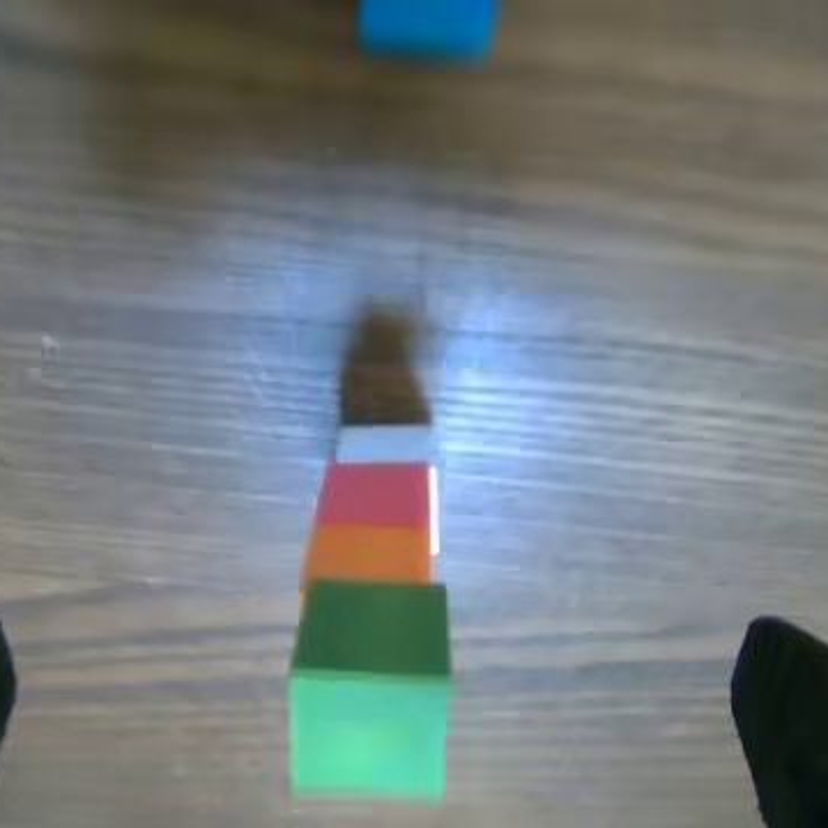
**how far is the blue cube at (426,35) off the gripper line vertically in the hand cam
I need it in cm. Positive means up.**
7.1

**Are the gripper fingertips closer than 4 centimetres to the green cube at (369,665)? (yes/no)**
Yes.

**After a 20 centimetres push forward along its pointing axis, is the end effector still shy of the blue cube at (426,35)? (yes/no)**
No.

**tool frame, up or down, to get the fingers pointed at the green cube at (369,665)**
down

